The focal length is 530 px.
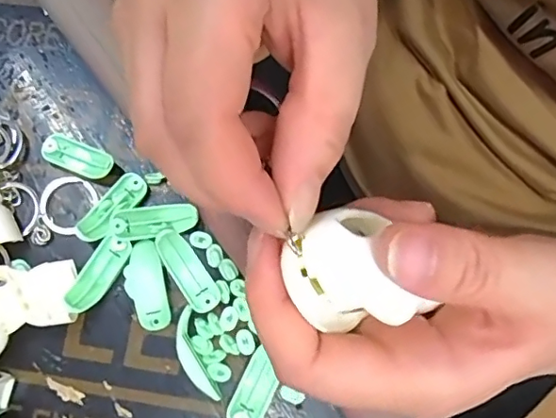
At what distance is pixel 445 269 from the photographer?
0.146 m

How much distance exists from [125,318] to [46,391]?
48 mm

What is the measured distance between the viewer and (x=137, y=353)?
9.86 inches

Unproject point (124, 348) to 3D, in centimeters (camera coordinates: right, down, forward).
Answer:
(-7.3, 6.5, 25.0)

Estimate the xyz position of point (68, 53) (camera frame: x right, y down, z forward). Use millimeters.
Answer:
(-117, -87, 278)

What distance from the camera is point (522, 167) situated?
33.7 centimetres

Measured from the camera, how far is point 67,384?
244 mm

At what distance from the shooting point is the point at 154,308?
24.9 cm

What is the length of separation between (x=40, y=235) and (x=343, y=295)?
17.2cm

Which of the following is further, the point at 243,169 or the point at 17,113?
the point at 17,113

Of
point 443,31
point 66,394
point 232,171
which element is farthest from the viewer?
point 443,31

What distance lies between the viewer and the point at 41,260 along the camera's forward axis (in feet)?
0.832

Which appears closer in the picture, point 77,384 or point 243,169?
point 243,169

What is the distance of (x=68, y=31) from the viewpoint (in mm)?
281

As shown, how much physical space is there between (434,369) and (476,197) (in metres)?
0.200

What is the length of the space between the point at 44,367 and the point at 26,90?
144 millimetres

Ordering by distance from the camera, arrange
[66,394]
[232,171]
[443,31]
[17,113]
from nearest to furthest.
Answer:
1. [232,171]
2. [66,394]
3. [17,113]
4. [443,31]

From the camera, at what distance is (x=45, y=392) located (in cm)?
24.2

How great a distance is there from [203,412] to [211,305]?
0.047 metres

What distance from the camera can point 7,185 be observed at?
257mm

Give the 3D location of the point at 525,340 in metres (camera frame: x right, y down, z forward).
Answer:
(0.066, 0.035, 0.161)

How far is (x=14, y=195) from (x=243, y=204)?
174 millimetres

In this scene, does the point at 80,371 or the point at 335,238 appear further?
the point at 80,371
